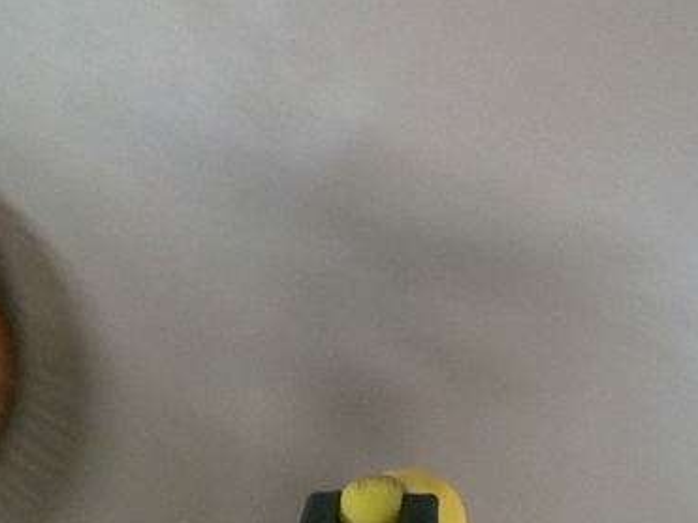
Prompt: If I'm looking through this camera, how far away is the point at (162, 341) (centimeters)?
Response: 44

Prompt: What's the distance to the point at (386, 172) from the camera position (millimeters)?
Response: 394

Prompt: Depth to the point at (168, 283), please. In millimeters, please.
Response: 440

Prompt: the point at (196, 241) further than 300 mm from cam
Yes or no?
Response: Yes.

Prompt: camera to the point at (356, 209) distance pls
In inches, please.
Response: 16

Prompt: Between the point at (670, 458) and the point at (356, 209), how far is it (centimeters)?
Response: 21

